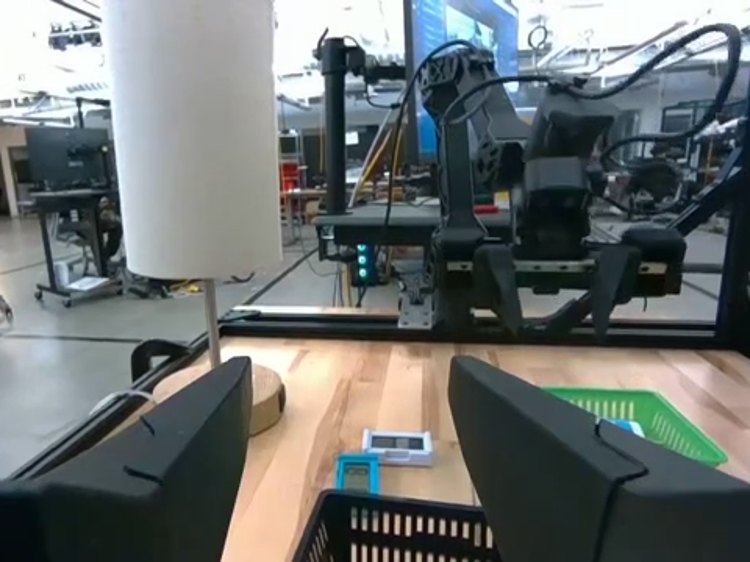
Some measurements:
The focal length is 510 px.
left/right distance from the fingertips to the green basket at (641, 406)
right: 28.0 cm
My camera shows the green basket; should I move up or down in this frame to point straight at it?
down
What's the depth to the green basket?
43.7 cm
